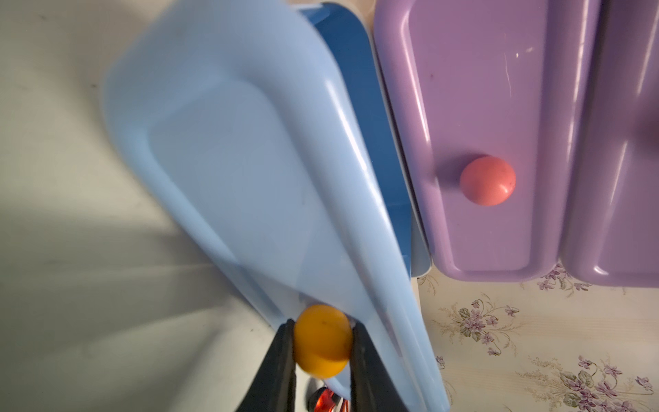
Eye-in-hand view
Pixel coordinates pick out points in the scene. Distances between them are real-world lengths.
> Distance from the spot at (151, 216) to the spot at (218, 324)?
5.1 cm
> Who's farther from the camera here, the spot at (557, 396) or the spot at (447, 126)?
the spot at (557, 396)
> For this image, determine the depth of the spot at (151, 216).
7.9 cm
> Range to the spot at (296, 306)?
10.4 cm
